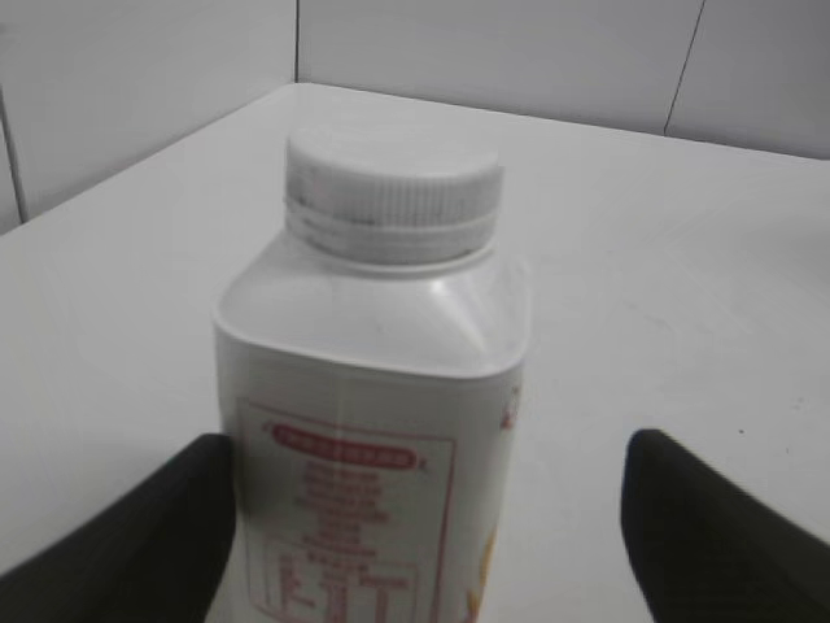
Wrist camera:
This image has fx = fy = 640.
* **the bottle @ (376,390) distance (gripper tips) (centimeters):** 2.8
